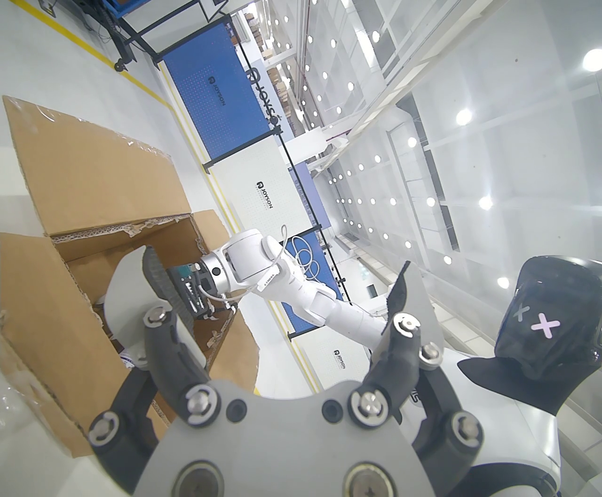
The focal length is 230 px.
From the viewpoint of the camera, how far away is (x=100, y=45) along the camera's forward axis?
5.670ft

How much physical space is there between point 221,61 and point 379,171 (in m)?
5.010

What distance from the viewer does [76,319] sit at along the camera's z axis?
19.3 cm

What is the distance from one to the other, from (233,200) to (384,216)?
5.328 metres

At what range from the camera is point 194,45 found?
271.8 cm

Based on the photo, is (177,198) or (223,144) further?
(223,144)

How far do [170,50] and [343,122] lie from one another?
432.4 cm

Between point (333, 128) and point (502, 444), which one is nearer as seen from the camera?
point (502, 444)

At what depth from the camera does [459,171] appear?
14.007ft

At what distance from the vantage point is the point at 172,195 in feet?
1.317

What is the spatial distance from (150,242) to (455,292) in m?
6.554

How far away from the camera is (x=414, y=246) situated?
6.318 metres

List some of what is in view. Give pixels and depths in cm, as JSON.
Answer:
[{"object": "box", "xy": [93, 197], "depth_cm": 23.1}]

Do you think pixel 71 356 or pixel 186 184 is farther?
pixel 186 184

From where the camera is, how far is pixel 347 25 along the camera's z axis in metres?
4.405

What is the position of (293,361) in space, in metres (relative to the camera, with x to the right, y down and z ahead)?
(0.090, 1.669, 3.432)

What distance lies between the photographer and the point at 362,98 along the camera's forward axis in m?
5.385

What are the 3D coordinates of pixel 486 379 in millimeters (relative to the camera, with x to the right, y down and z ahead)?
(349, 223, 369)
